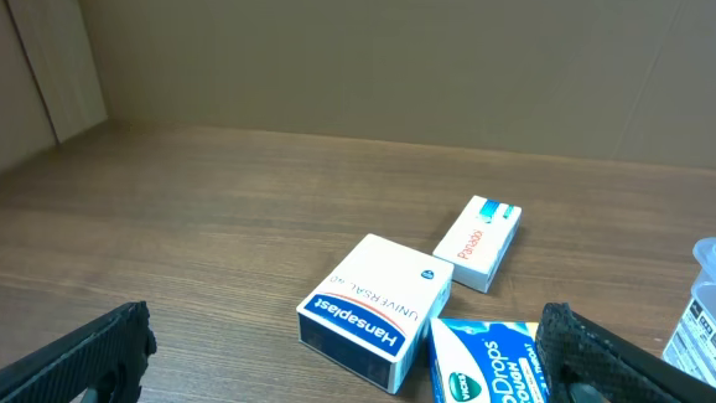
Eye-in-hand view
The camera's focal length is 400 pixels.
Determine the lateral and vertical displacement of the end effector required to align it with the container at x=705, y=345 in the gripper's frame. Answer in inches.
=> Move 8.1 in to the right and 4.5 in down.
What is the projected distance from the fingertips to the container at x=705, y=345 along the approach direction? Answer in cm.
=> The container at x=705, y=345 is 9.4 cm ahead.
